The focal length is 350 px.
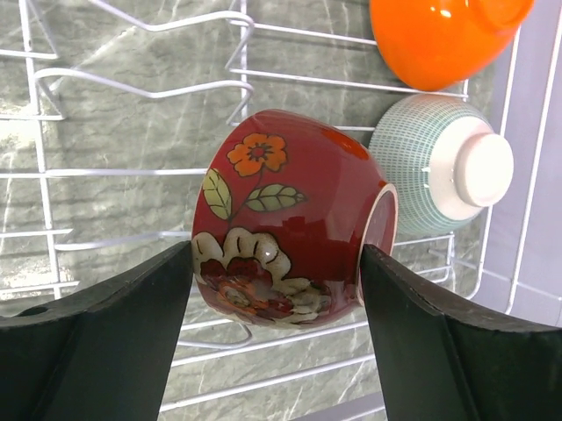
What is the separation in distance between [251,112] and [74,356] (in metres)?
0.195

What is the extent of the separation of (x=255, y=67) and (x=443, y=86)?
14.2cm

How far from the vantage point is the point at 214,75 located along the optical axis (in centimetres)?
22.4

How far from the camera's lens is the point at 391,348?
10.5 centimetres

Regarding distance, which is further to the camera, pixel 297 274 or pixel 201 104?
pixel 201 104

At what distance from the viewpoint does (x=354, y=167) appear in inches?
5.49

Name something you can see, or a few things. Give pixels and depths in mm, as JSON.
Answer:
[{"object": "rack", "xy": [133, 88], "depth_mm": 208}, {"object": "green-patterned bowl", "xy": [430, 171], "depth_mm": 226}, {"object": "orange bowl", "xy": [443, 36], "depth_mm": 214}, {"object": "red floral bowl", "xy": [281, 220], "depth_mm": 128}]

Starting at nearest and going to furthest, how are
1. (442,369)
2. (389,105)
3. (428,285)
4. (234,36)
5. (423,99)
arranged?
(442,369)
(428,285)
(234,36)
(423,99)
(389,105)

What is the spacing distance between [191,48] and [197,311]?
0.180m

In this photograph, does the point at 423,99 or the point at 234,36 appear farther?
the point at 423,99

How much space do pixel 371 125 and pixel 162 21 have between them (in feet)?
0.543

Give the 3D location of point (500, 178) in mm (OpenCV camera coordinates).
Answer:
(142, -20, 229)

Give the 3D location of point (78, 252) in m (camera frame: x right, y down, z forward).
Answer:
(-0.131, 0.027, 0.214)

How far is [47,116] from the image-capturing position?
0.636 ft

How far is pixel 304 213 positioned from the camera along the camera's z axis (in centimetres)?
12.9

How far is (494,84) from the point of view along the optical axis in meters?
0.320

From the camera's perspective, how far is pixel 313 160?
0.443ft

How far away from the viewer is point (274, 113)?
15.6cm
